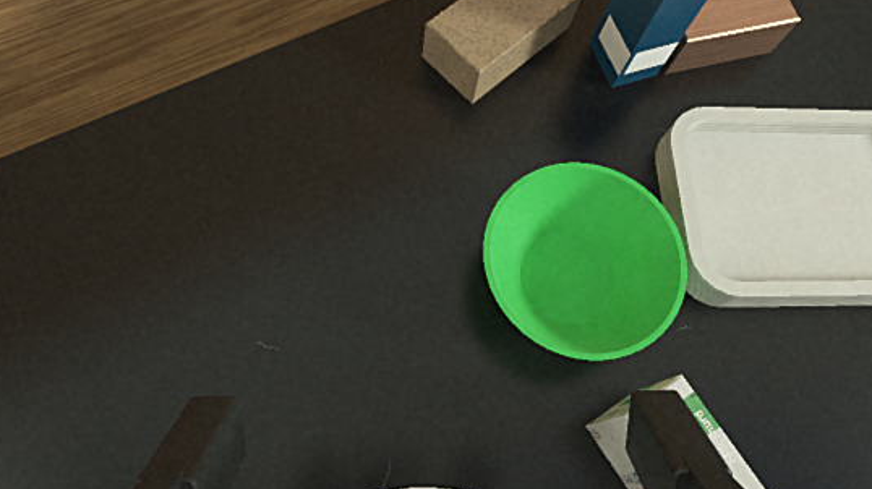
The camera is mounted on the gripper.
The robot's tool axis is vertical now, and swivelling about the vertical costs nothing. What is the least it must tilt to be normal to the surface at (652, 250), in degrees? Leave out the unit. 58
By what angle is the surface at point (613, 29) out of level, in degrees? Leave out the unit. 90
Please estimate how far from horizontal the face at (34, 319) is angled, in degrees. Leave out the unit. 0
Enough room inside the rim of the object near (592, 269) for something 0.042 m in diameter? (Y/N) Y
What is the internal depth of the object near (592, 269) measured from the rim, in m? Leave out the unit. 0.027
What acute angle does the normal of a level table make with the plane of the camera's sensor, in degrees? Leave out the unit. 69
